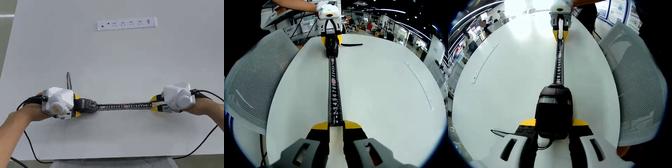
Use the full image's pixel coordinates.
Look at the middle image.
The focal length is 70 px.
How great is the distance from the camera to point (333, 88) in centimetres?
16.2

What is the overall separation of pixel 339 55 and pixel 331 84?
0.153m

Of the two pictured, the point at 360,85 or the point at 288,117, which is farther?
the point at 360,85

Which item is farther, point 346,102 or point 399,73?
point 399,73

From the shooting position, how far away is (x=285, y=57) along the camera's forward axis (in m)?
0.268

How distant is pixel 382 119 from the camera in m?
0.123

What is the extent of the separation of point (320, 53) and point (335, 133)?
0.987ft

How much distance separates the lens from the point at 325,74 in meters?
0.207

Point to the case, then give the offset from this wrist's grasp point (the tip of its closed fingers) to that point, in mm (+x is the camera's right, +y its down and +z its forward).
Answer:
(331, 42), offset (-25, -218, 103)

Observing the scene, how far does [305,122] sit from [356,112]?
0.342 ft

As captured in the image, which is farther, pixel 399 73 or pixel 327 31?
pixel 327 31

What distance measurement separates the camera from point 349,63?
0.237 metres

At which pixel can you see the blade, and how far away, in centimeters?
(333, 91), 15.8 centimeters

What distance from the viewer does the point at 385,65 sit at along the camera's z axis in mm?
234

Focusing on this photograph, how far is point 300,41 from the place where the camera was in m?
1.308

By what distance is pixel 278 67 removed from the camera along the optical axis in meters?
0.233

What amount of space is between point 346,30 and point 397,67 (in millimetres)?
4064

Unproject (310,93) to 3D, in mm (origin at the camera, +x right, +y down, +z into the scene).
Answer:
(-65, 18, 167)

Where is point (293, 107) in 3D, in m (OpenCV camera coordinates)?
(-0.102, 0.048, 0.144)
